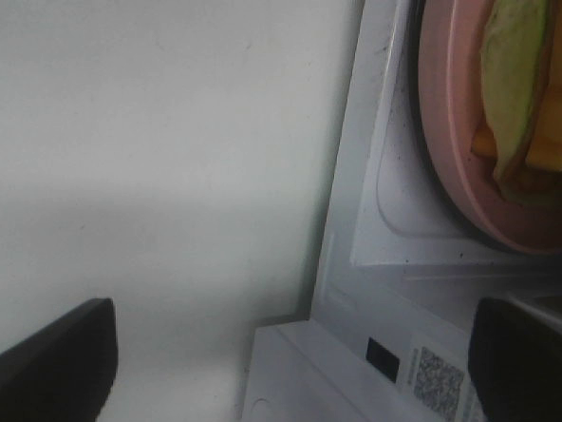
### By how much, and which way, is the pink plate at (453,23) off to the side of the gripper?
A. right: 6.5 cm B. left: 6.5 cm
A

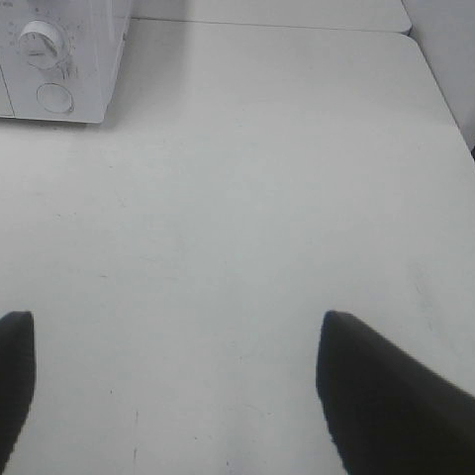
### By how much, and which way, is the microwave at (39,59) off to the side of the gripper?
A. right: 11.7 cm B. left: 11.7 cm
B

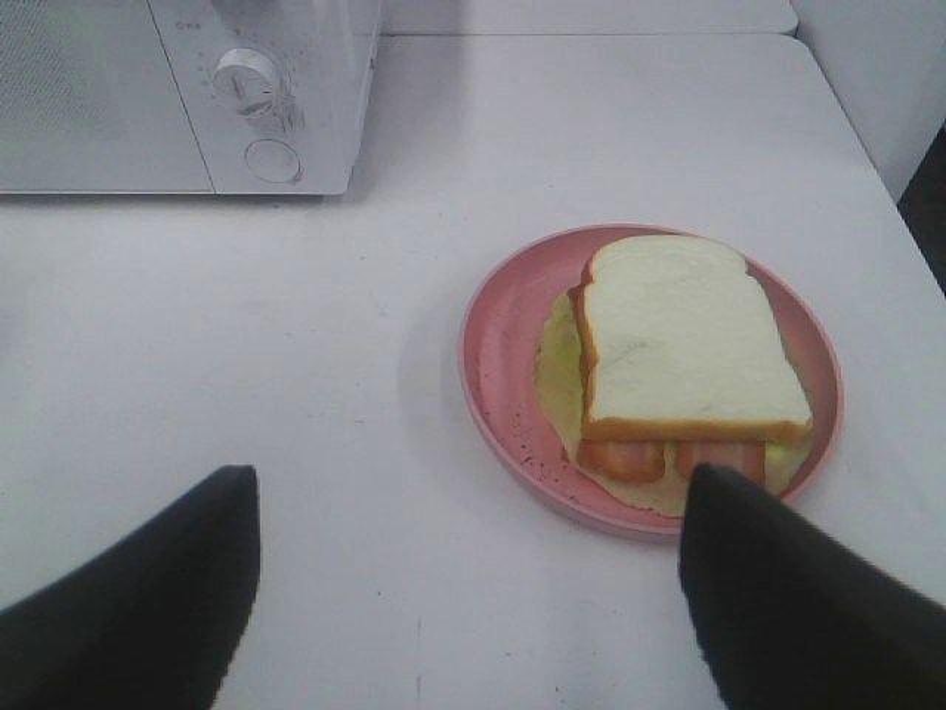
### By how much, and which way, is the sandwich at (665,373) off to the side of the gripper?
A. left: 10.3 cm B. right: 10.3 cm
B

